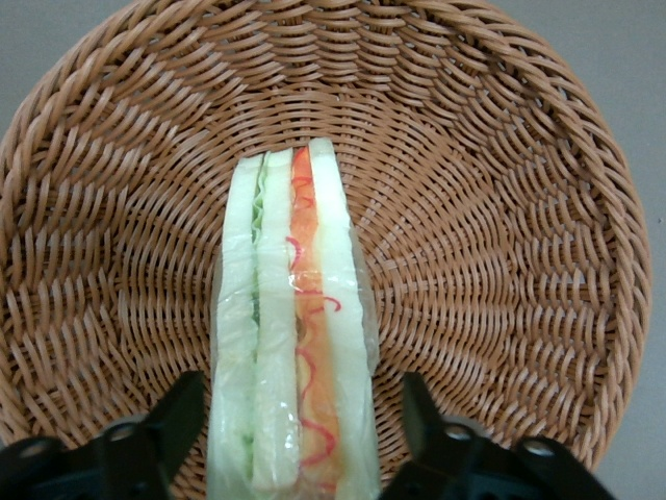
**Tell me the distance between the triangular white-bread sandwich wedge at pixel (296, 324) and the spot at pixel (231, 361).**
0.023 m.

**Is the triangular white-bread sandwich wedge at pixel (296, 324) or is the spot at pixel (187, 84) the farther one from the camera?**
The spot at pixel (187, 84).

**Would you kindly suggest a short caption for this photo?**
Wrapped sandwich in a wicker basket

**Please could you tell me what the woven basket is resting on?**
The basket is resting on a plain grey surface.

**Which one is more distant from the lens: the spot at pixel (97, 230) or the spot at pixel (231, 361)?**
The spot at pixel (97, 230).

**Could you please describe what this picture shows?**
A layered white-bread sandwich, apparently in clear plastic wrap, lies in a round woven basket on a grey surface, with two dark gripper fingers at the bottom edge.

